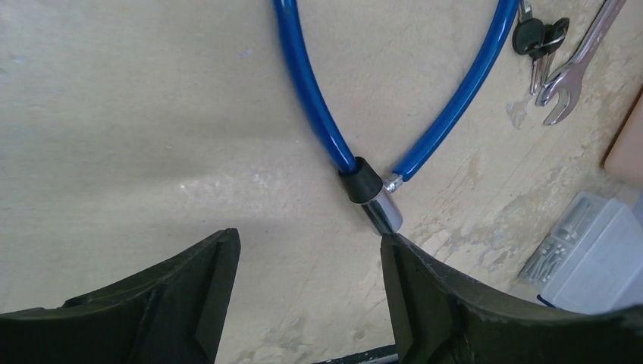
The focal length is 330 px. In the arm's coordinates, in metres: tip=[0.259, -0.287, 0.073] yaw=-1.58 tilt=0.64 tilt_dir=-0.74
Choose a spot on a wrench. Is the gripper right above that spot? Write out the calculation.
Wrench: pixel (563, 83)
Spot straight below the gripper: (267, 190)
Offset right in the image ~ 0.257 m
Offset up in the image ~ 0.059 m
Image right, in the arm's axes = (cos(yaw), sin(yaw)) = (cos(-1.58), sin(-1.58)) = (-0.009, -1.000)
Image up, in the arm's axes = (-sin(yaw), cos(yaw)) = (1.000, -0.009)
Move = offset right * image right + offset up * image up = 0.257 * (-0.009, -1.000) + 0.059 * (1.000, -0.009) = (0.057, -0.258) m
Goal = tip + move = (0.259, -0.287) + (0.057, -0.258) = (0.316, -0.545) m
Distance to move = sqrt(0.057**2 + (-0.258)**2) = 0.264 m
Lined up (within 0.02 m)? 0.264 >= 0.02, so no
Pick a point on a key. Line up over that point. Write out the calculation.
Key: pixel (556, 30)
Spot straight below the gripper: (267, 190)
Offset right in the image ~ 0.216 m
Offset up in the image ~ 0.098 m
Image right, in the arm's axes = (cos(yaw), sin(yaw)) = (cos(-1.58), sin(-1.58)) = (-0.009, -1.000)
Image up, in the arm's axes = (-sin(yaw), cos(yaw)) = (1.000, -0.009)
Move = offset right * image right + offset up * image up = 0.216 * (-0.009, -1.000) + 0.098 * (1.000, -0.009) = (0.096, -0.217) m
Goal = tip + move = (0.259, -0.287) + (0.096, -0.217) = (0.355, -0.504) m
Distance to move = sqrt(0.096**2 + (-0.217)**2) = 0.237 m
Lined up before moving (within 0.02 m)? 0.237 >= 0.02, so no
